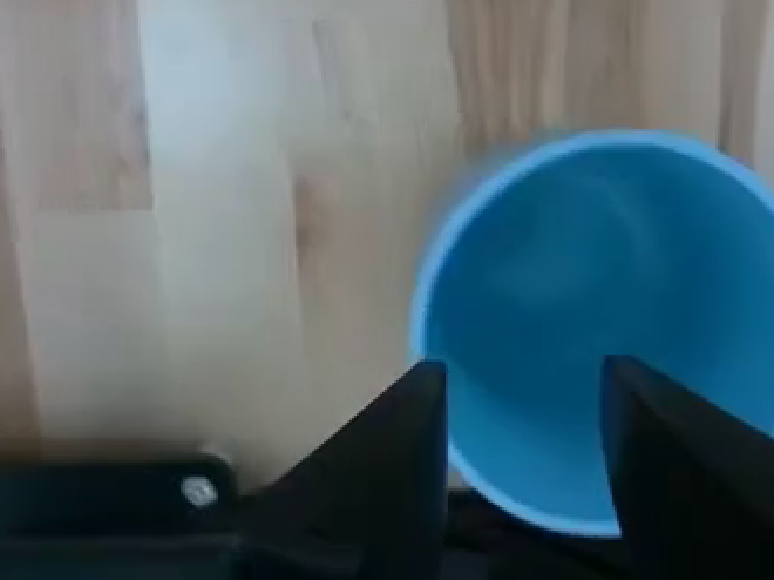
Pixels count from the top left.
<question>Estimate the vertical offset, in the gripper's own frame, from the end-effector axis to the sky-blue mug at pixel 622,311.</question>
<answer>Move the gripper 4.4 cm down.</answer>
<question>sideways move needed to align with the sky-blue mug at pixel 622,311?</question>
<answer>Maybe 4.5 cm right.</answer>
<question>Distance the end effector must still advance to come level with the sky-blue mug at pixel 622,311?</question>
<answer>Roughly 12.9 cm.</answer>
